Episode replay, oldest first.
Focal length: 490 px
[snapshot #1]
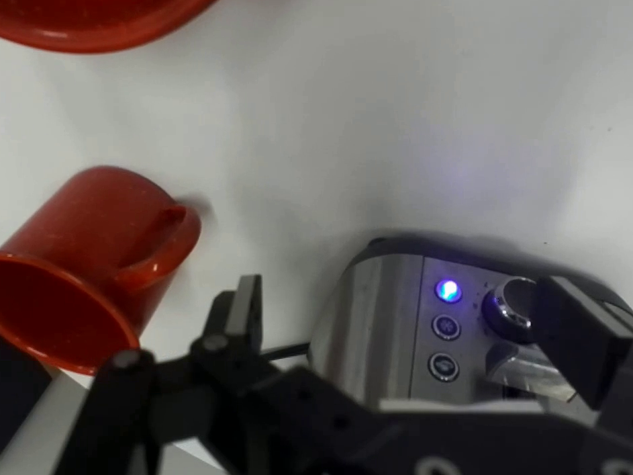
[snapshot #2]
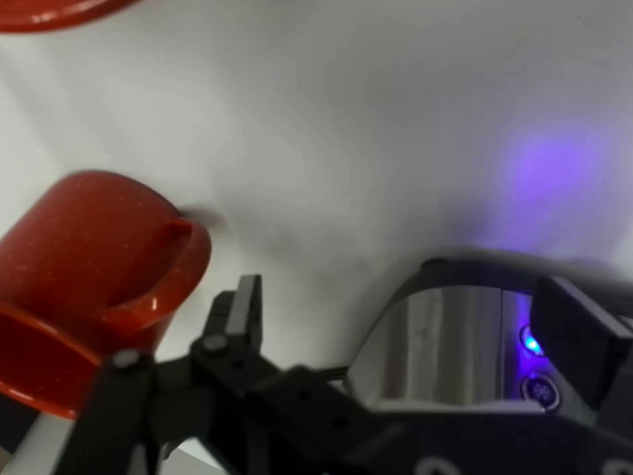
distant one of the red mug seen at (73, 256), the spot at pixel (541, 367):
the red mug seen at (73, 256)
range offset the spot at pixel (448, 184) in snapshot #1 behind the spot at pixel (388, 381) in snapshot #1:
0.038 m
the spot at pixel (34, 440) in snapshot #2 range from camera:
0.716 m
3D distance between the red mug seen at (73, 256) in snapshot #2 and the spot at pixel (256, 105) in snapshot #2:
0.087 m
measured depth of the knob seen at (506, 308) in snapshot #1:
0.190 m
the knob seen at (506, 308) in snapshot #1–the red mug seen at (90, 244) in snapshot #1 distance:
0.179 m
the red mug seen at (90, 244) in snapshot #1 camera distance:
0.221 m
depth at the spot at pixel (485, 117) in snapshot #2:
0.150 m
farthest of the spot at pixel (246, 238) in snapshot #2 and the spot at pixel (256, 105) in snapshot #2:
the spot at pixel (246, 238) in snapshot #2
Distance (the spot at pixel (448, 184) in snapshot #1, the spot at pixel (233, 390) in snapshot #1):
0.151 m
